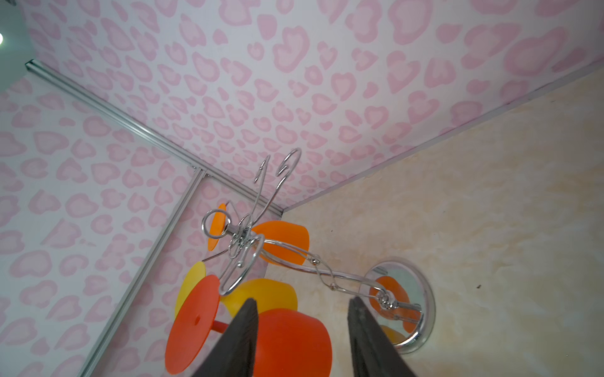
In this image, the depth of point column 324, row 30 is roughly 0.41 meters.
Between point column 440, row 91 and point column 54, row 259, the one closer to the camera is point column 440, row 91.
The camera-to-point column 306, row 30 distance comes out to 0.42 meters.
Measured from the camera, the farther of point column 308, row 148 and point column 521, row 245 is point column 308, row 148.
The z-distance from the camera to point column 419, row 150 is 0.52 meters.
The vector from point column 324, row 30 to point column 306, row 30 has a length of 0.03 meters.
